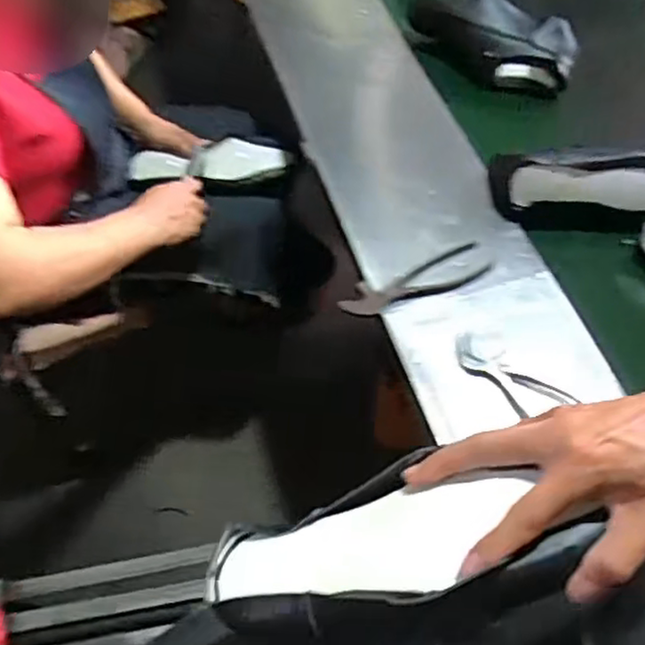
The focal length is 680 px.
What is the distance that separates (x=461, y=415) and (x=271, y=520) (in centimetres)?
74.7

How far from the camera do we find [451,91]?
1141 millimetres

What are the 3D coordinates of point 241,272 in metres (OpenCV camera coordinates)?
(-0.139, -0.088, 1.225)

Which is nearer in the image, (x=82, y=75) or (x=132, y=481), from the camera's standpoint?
(x=82, y=75)

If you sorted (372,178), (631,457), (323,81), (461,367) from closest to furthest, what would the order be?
(631,457), (461,367), (372,178), (323,81)

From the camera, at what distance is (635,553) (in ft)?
1.178

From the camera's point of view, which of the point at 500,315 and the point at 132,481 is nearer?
the point at 500,315

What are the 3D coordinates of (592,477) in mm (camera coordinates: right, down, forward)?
(150, 86, 364)

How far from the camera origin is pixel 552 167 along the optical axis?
86.8cm

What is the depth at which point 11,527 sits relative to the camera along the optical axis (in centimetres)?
138.0

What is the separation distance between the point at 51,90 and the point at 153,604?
0.770 metres

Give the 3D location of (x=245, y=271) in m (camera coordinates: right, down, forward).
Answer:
(-0.132, -0.090, 1.229)

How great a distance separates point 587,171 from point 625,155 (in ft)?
0.175

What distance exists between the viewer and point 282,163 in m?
1.132

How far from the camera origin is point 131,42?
2.256 meters

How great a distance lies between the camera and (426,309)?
2.669 feet

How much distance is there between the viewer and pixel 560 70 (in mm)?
1089

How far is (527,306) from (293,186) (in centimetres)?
50.7

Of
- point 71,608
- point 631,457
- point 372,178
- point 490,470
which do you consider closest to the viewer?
point 631,457

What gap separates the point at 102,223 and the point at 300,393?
0.717 metres

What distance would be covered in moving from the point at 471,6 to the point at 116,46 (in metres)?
1.484

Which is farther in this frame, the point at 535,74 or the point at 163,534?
the point at 163,534

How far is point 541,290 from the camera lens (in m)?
0.832
